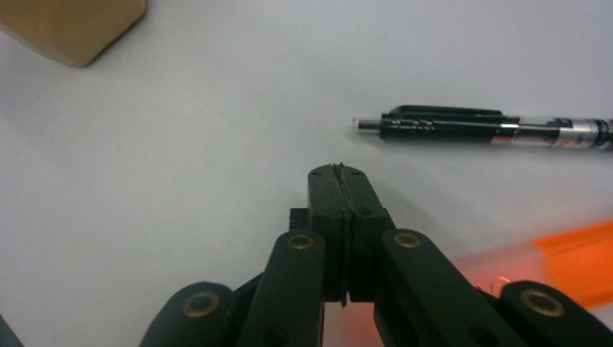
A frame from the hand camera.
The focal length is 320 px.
Tell me how far into the scene the point at <81, 136> sits, measured from the camera.
=> The range from the camera to the point at <81, 136> is 0.150 m.
The point at <96, 127> and the point at <567, 83>: which one is nearer to the camera?
=> When the point at <96, 127> and the point at <567, 83> are compared by distance to the camera, the closer is the point at <567, 83>.
How far does the camera sit from the point at <450, 104>?
=> The point at <450, 104> has a depth from the camera of 0.134 m.
dist the point at <450, 104> to the point at <567, 83>?
=> The actual distance between the point at <450, 104> and the point at <567, 83> is close to 0.049 m.
